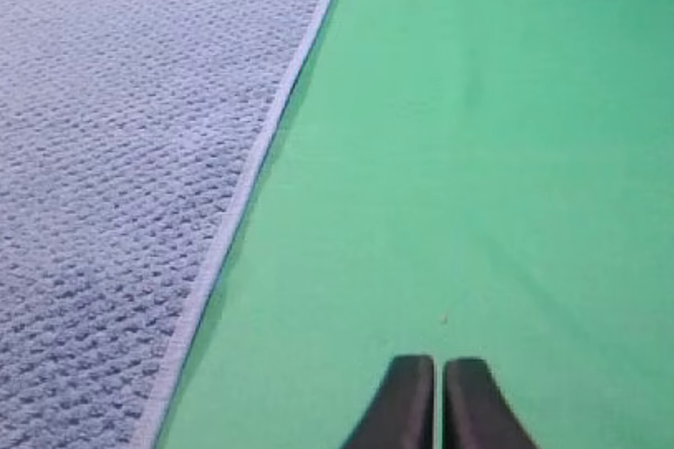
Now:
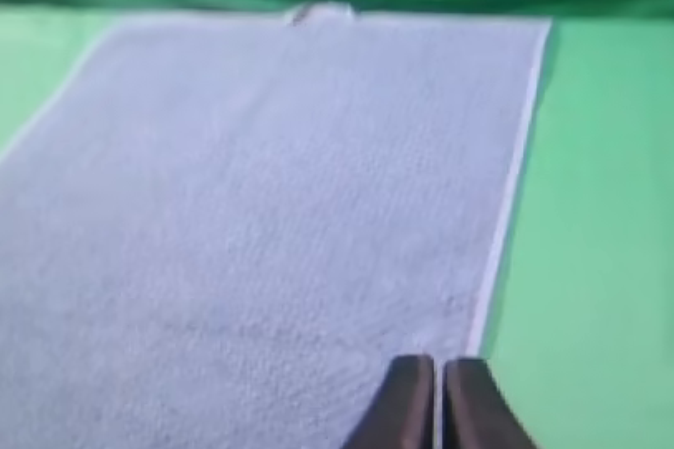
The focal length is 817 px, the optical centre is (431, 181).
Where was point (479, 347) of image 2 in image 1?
[281, 114]
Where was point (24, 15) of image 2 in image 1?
out of view
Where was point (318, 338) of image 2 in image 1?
[100, 117]
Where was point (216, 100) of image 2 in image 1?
out of view
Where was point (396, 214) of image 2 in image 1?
[198, 29]
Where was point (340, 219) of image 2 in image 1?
[135, 34]
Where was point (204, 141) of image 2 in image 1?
out of view
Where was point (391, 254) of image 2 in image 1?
[190, 55]
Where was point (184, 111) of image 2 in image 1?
out of view
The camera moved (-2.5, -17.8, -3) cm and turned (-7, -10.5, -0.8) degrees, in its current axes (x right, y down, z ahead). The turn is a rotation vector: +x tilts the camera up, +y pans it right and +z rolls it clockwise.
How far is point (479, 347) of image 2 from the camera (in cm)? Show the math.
Match in image 1: (281, 114)
Lens distortion: small
Corrected for the turn = (281, 114) rotated by (7, 10.5, 0.8) degrees = (433, 13)
Disparity in y = 13 - 347 = -334 px
Pixels from centre = 13 - 181 = -168 px
Depth = (focal length * move down - pixels from centre * move ahead) / disparity = (817 * (-17.8) - (-168) * (-3)) / (-334) = (-14542.6 - 504) / (-334) = -15046.6 / (-334) = 45.0 cm
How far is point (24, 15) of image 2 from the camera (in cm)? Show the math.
Match in image 1: out of view, so can't triangulate
Estimated depth ~ 80.9 cm
